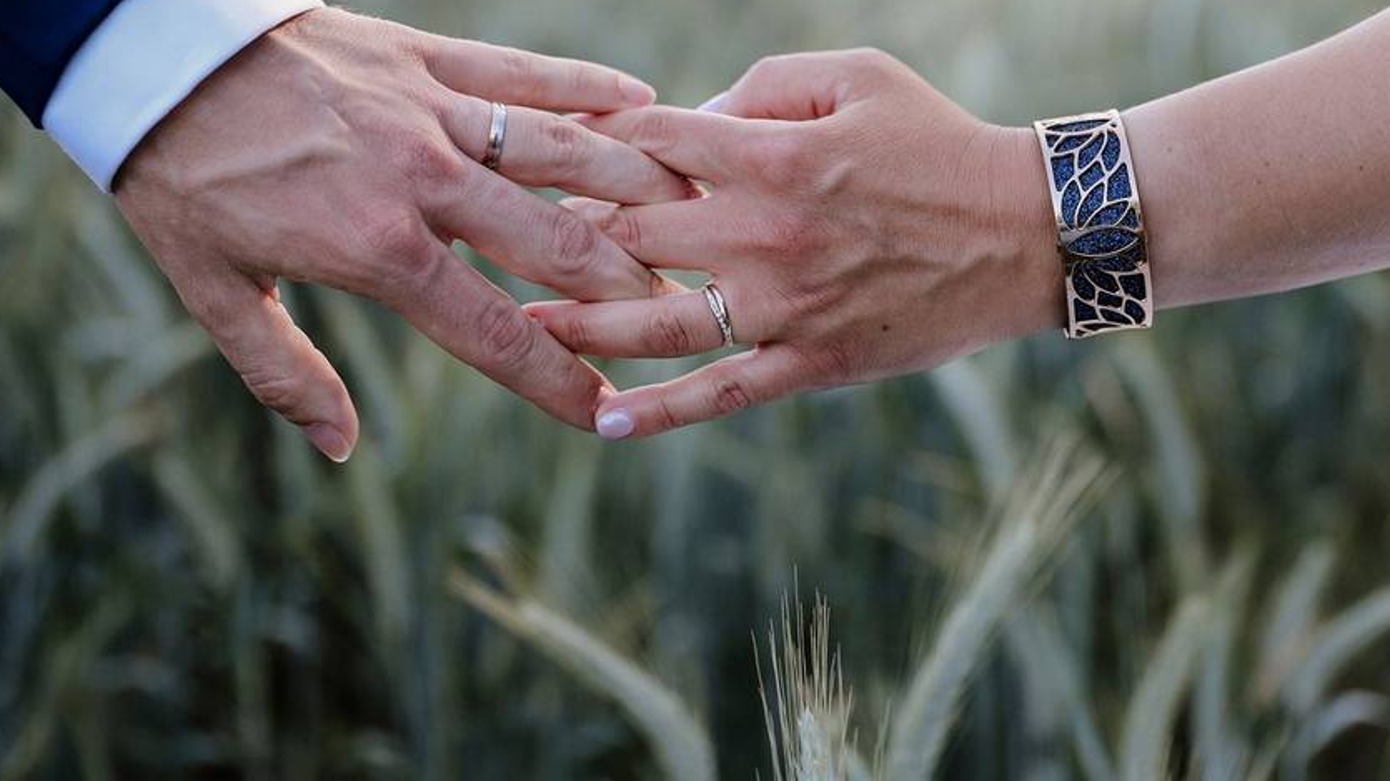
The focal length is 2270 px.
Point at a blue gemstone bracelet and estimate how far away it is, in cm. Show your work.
Location: (1097, 222)
Edge pixels: (1079, 115), (1116, 328)
Span in the image = √((1116 − 1079)² + (328 − 115)²) = 216 px
Real span ≈ 5.7 cm
Depth = focal length × real span ÷ span in the image = 2270 × 5.7 ÷ 216 = 59.9 cm
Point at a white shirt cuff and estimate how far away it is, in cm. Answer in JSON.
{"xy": [165, 47], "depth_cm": 60.7}
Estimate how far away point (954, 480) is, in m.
0.727
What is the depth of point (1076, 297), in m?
0.601
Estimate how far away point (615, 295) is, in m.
0.649
